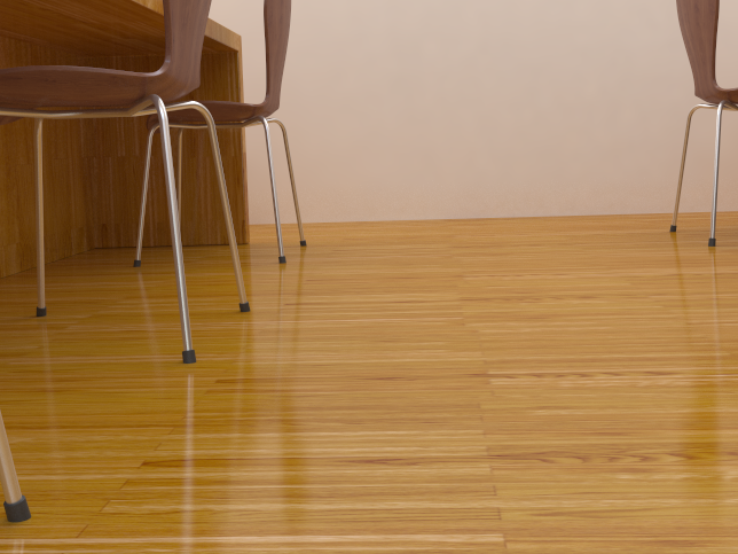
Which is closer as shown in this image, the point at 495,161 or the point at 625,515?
the point at 625,515

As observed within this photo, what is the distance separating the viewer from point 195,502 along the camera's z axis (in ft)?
2.70

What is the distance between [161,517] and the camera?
31.2 inches

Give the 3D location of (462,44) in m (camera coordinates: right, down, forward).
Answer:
(0.33, -0.83, 3.60)

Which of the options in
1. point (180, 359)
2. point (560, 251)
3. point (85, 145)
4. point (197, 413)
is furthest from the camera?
point (85, 145)

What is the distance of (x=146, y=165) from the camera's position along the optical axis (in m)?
2.49

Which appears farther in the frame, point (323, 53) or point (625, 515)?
point (323, 53)

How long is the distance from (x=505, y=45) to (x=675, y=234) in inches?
42.8

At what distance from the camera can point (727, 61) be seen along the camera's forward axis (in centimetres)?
355

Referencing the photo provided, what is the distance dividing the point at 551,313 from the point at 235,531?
0.97 m

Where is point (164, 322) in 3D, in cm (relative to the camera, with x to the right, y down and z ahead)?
(-33, 7, 167)

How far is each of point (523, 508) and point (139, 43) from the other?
2.08 m

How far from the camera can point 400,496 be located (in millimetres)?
822

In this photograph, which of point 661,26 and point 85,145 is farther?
point 661,26

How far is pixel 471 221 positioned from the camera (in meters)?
3.52

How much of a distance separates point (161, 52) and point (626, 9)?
1.68 meters

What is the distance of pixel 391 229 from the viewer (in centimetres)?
330

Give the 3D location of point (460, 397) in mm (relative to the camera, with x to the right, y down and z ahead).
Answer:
(100, 132, 1128)

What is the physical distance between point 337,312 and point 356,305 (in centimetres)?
7

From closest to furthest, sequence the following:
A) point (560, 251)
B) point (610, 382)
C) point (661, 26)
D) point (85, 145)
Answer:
point (610, 382), point (560, 251), point (85, 145), point (661, 26)

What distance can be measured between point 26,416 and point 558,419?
1.85ft

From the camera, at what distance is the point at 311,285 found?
2.06m

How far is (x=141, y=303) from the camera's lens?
1891mm
